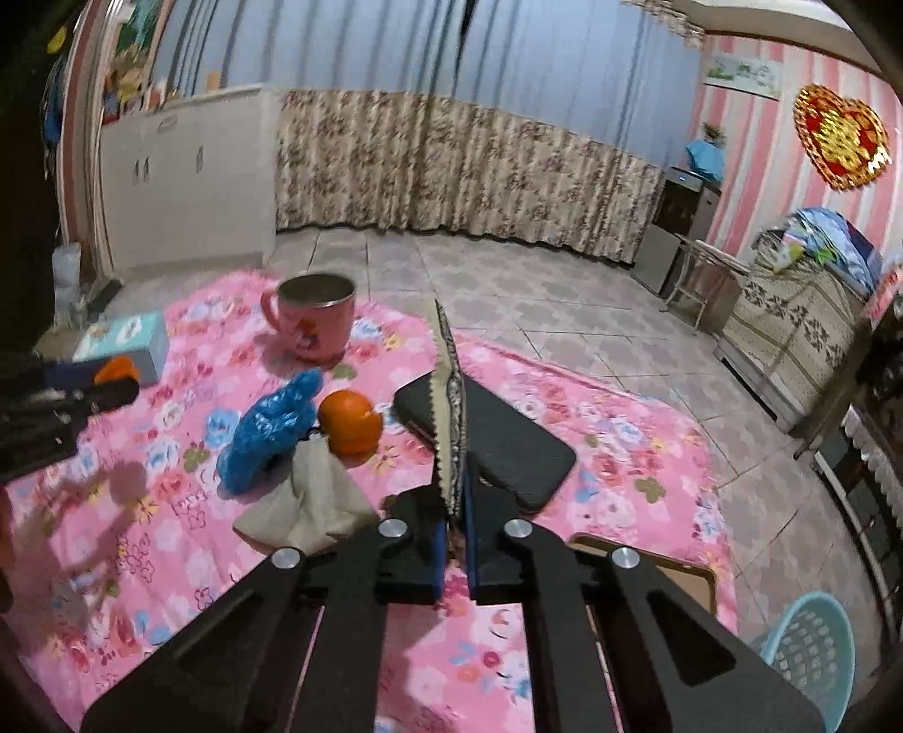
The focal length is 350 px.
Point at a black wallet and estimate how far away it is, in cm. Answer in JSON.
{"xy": [522, 459], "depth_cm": 26.0}
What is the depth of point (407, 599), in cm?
6.1
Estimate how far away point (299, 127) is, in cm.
153.0
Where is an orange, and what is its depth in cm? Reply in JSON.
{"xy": [349, 418], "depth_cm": 23.5}
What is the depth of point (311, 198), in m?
1.871
